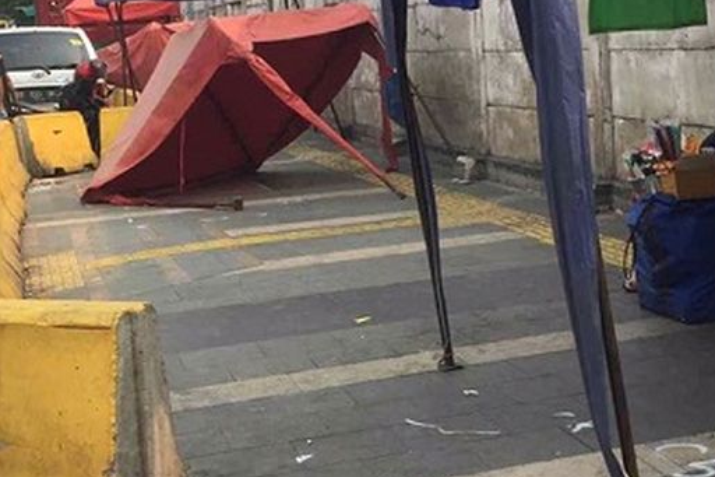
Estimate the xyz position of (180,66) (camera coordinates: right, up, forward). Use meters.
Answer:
(-1.71, 1.69, 13.07)

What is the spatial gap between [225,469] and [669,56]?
5405mm

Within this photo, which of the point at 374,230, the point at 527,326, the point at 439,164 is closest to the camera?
the point at 527,326

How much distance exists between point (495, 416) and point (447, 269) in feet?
11.1

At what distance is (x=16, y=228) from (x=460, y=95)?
4.89 m

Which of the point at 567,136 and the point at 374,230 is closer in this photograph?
the point at 567,136

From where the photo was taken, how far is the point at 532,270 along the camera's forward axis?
8.78 m

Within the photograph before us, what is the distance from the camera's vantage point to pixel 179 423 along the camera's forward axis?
6.12 metres

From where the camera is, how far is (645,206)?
7.06 meters

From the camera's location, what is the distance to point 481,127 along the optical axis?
13.9m

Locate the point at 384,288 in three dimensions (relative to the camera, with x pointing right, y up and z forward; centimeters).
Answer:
(18, -32, 863)

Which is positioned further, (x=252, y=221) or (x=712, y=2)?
(x=252, y=221)

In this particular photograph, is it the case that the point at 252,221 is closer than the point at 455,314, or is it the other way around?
the point at 455,314

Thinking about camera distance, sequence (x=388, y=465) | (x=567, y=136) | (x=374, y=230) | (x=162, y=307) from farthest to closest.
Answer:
(x=374, y=230)
(x=162, y=307)
(x=388, y=465)
(x=567, y=136)

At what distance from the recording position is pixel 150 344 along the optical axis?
4708 mm

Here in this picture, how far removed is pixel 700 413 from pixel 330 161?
11.8 m

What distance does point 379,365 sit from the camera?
6745mm

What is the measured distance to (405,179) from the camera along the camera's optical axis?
47.4ft

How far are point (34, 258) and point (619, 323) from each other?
5.66 metres

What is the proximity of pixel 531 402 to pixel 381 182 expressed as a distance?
7.96 metres

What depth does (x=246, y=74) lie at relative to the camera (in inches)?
518

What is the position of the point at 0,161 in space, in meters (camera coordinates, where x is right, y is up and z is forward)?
(-3.29, 0.73, 12.72)

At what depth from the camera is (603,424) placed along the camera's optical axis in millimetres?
4023
